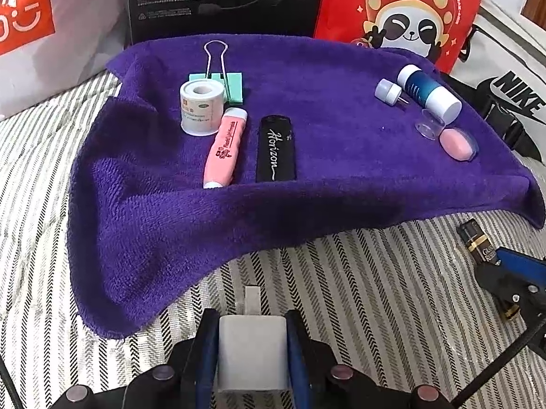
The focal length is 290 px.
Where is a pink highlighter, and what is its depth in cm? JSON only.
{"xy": [226, 148], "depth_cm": 15.7}
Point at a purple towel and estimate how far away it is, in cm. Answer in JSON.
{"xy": [326, 197], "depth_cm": 12.5}
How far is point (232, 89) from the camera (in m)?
0.198
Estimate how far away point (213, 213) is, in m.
0.113
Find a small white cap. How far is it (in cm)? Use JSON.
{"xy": [390, 92], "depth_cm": 22.3}
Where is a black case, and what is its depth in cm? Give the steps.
Position in the image: (275, 148)
Opposite edges: (257, 148), (295, 148)
Apparent span = 295 - 257 = 38 px
Real span: about 2.3 cm
Distance = focal length * real span / apparent span = 290 * 2.3 / 38 = 17.6 cm
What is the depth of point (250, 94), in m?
0.215
